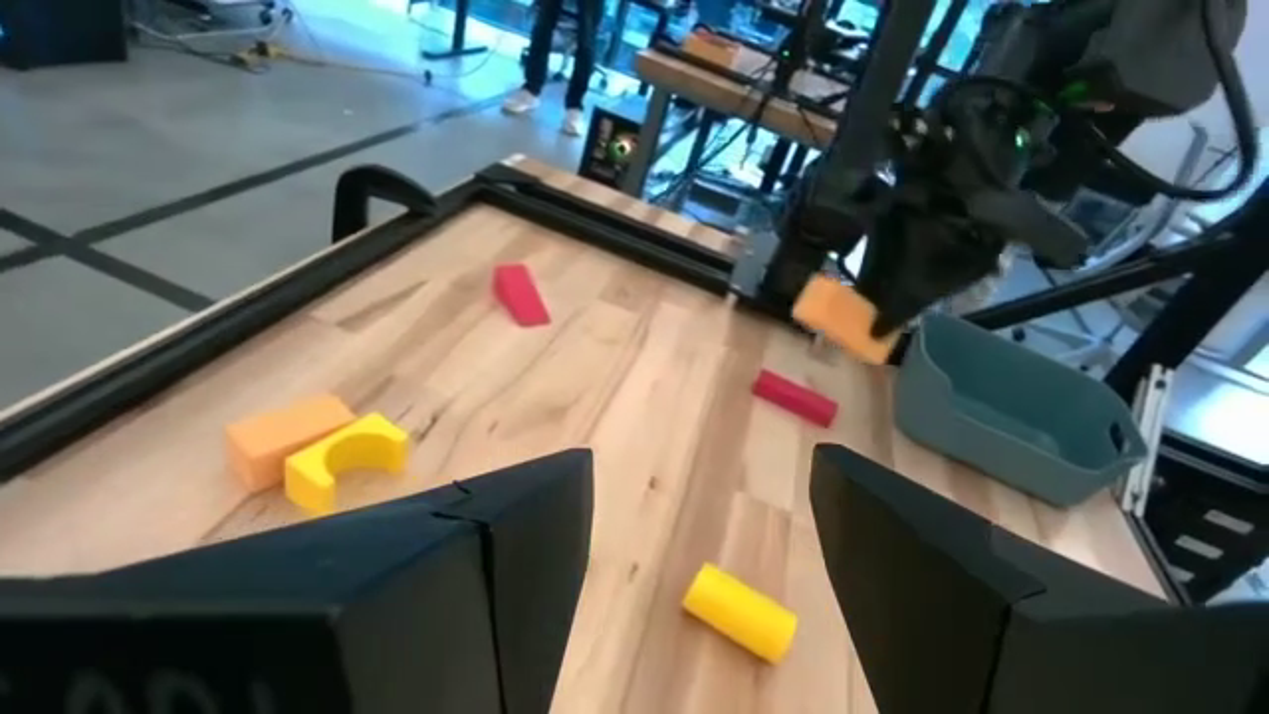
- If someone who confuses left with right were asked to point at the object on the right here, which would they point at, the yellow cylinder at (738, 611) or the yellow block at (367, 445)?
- the yellow block
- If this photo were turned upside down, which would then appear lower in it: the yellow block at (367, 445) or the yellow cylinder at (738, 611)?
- the yellow block
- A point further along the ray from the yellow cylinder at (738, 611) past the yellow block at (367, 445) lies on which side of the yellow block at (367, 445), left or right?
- left
